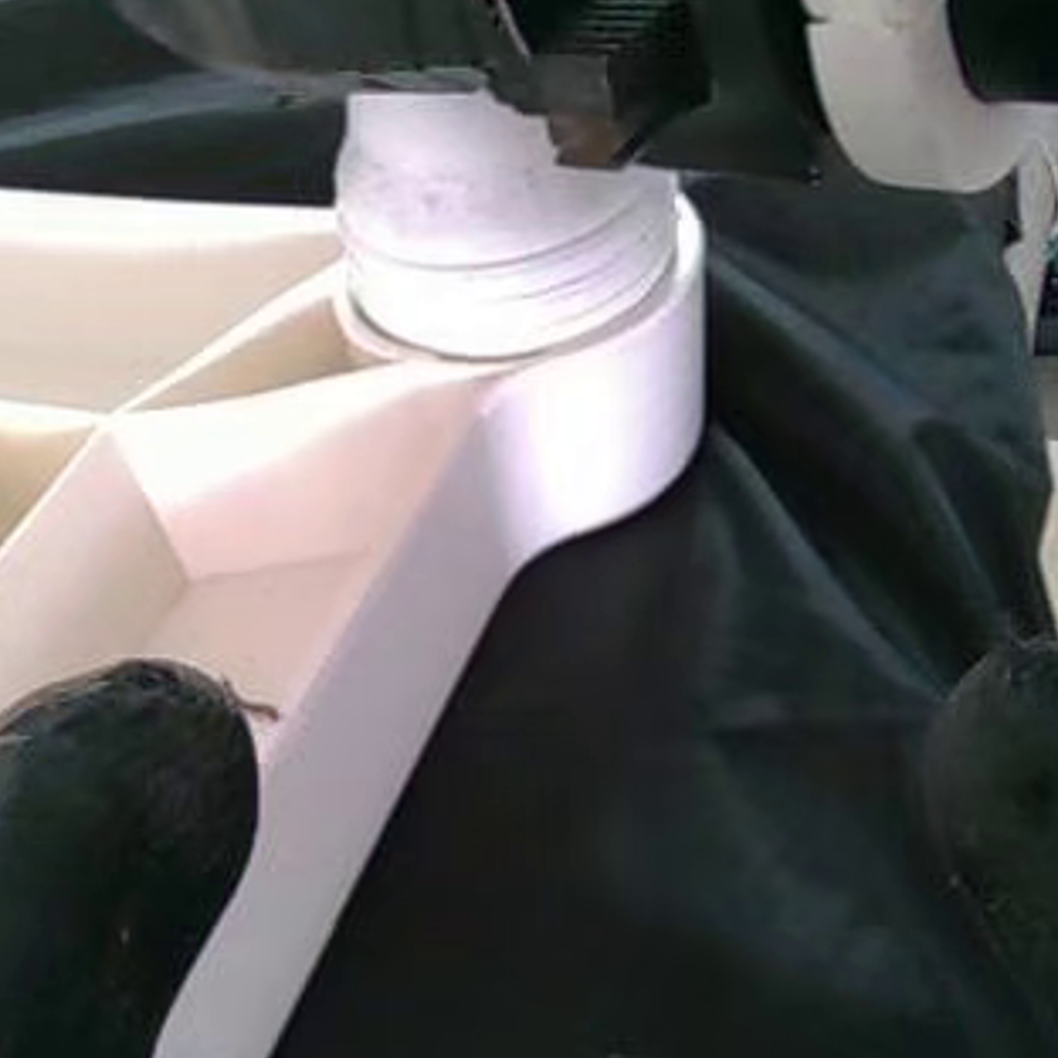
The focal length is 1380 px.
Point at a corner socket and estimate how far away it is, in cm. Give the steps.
Location: (523, 347)
Endpoints: (337, 228), (676, 228)
Span in the image = 676 - 337 = 339 px
Actual span ~ 4.9 cm
Distance = focal length * actual span / span in the image = 1380 * 4.9 / 339 = 19.9 cm
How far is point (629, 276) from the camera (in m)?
0.197
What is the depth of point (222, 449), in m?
0.202
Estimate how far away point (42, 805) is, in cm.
7.6
